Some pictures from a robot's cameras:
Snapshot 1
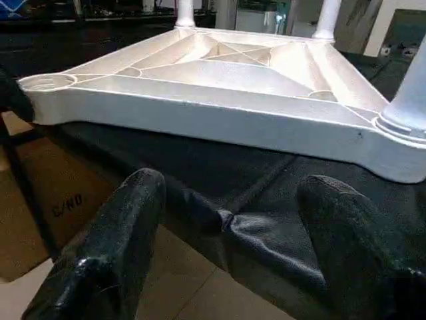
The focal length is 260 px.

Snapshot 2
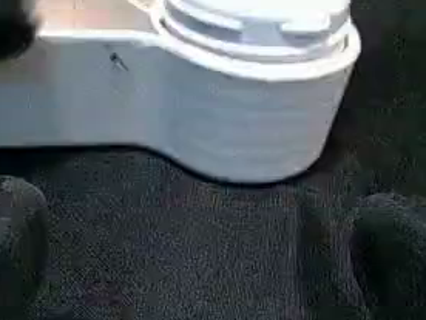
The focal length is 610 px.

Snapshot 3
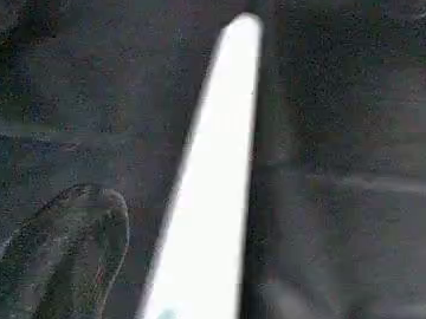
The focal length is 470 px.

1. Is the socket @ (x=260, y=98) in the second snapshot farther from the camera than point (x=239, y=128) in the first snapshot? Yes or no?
no
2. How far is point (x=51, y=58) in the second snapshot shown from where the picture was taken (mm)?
approx. 156 millimetres
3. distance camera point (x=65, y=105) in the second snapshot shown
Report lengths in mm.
approx. 167 millimetres
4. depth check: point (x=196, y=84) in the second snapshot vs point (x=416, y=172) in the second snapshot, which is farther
point (x=416, y=172) in the second snapshot
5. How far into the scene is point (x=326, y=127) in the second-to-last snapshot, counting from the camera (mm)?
approx. 177 millimetres
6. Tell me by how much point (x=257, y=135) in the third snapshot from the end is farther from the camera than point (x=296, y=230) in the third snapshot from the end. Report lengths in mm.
approx. 82 millimetres
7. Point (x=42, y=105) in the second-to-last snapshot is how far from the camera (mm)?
approx. 165 millimetres
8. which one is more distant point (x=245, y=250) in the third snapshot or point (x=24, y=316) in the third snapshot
point (x=245, y=250) in the third snapshot
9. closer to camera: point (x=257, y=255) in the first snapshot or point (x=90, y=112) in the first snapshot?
point (x=257, y=255) in the first snapshot
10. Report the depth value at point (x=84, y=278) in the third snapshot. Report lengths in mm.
approx. 79 millimetres
